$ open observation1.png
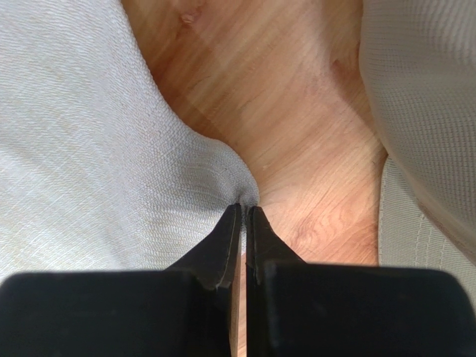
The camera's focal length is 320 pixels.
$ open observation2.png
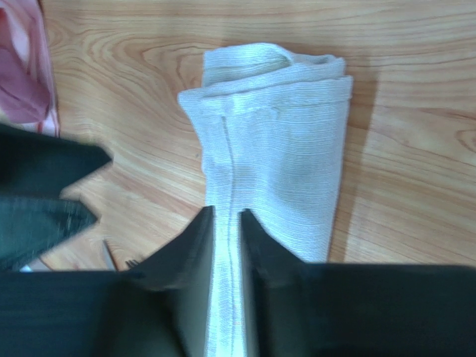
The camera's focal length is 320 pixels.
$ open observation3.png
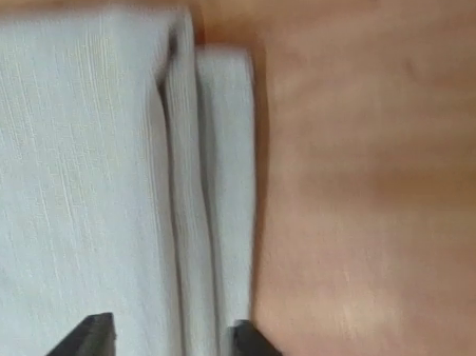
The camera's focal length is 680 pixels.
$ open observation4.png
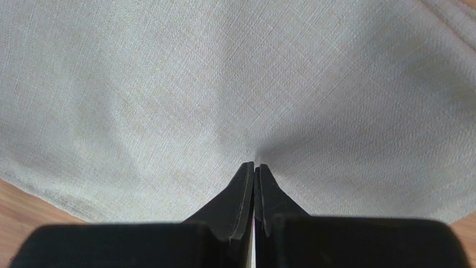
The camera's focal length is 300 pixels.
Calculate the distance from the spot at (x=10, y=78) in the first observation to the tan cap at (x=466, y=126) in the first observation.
~15.6 centimeters
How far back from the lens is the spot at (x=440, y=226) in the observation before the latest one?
~17.6 centimeters
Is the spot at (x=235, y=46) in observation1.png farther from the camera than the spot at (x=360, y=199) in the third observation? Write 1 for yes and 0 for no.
0
